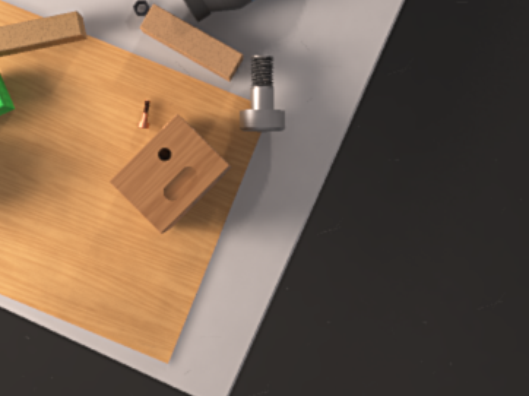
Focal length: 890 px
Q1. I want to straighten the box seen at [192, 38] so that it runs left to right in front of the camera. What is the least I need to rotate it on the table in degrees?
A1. 30

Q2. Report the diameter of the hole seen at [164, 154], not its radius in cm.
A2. 1

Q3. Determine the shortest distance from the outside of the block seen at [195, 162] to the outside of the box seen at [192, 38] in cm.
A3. 5

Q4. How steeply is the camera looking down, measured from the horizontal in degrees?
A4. 89

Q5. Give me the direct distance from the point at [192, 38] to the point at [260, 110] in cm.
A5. 8

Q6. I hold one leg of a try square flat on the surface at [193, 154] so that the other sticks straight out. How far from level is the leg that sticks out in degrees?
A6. 90

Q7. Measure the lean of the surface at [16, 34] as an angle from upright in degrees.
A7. 90

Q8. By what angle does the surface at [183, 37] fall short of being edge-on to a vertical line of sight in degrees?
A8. 90

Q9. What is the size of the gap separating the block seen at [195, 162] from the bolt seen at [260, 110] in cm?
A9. 3

